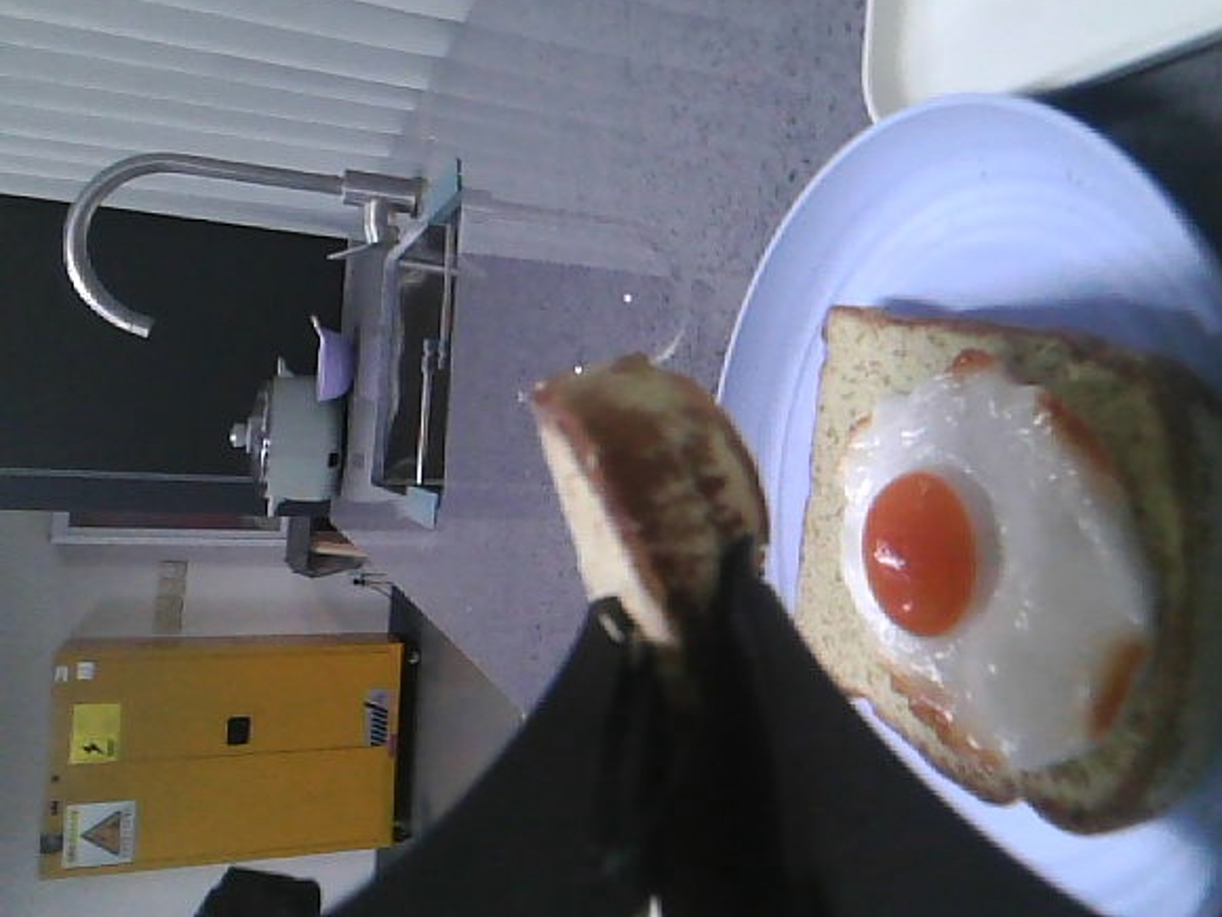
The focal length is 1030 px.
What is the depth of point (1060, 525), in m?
0.214
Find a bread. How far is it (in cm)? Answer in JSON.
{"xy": [1164, 431], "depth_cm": 20.2}
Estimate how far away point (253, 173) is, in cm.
123.7
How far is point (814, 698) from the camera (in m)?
0.087
